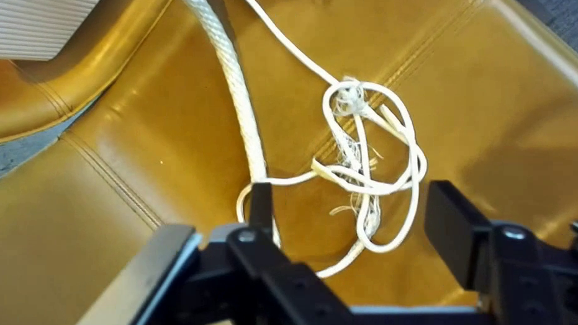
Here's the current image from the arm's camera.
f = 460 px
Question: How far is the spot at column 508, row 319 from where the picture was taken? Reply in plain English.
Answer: The camera sees the spot at column 508, row 319 at a depth of 8.4 cm.

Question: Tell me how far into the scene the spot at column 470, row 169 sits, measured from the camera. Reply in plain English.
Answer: The camera sees the spot at column 470, row 169 at a depth of 44.0 cm.

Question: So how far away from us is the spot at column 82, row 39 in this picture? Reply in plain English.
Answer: From the viewpoint of this photo, the spot at column 82, row 39 is 47.0 cm away.

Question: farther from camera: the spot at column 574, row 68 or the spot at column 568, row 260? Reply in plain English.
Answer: Comparing the spot at column 568, row 260 and the spot at column 574, row 68, the more distant object is the spot at column 574, row 68.

